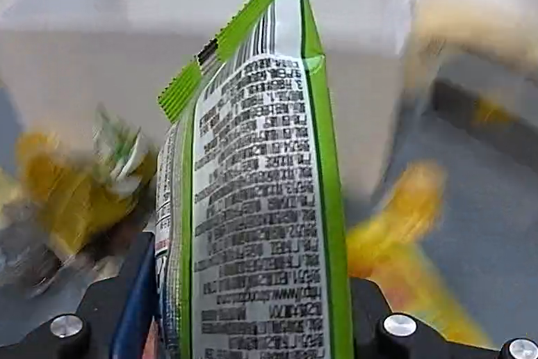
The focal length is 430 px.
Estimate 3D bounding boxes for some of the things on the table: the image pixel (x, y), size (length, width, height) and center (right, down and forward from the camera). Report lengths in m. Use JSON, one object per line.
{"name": "yellow snack bag", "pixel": [77, 201], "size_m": [0.114, 0.085, 0.040], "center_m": [-0.139, 0.014, 0.264]}

